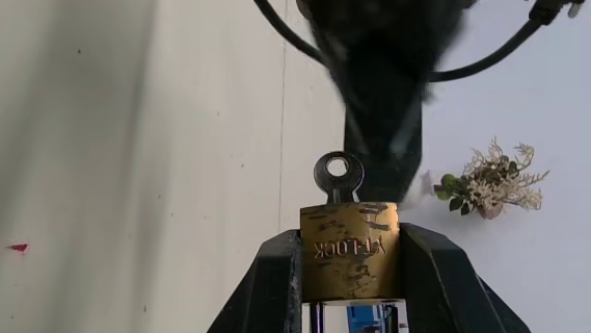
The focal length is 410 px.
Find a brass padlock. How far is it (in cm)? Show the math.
Location: (348, 234)
Endpoints: (300, 229), (398, 225)
Apparent size = sqrt((398 - 300)^2 + (229 - 225)^2) = 98 px
Actual size ≈ 2.3 cm
Distance = focal length * actual size / apparent size = 410 * 2.3 / 98 = 9.6 cm
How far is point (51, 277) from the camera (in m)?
0.164
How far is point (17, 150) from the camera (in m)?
0.159
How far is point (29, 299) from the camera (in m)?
0.153
